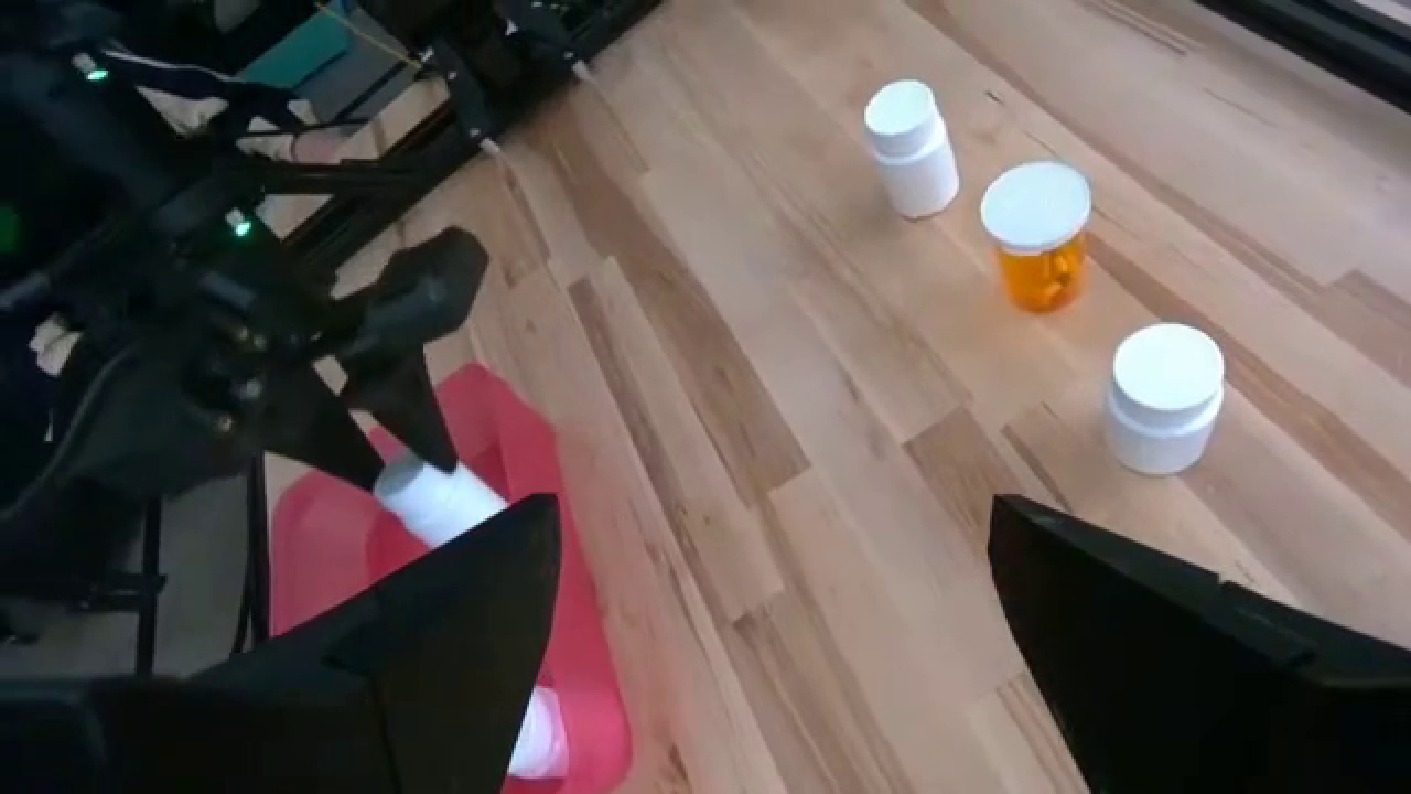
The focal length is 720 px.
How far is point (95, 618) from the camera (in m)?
2.202
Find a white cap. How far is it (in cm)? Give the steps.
Pixel: (1037, 206)
Opposite edges: (989, 230), (1085, 182)
Size in the image = √((1085 - 989)² + (230 - 182)²) = 107 px
Real size ≈ 4.5 cm
Depth = focal length × real size / size in the image = 720 × 4.5 / 107 = 30.3 cm
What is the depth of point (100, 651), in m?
2.125
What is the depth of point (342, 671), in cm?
5.7
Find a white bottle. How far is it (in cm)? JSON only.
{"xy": [905, 122], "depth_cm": 36.2}
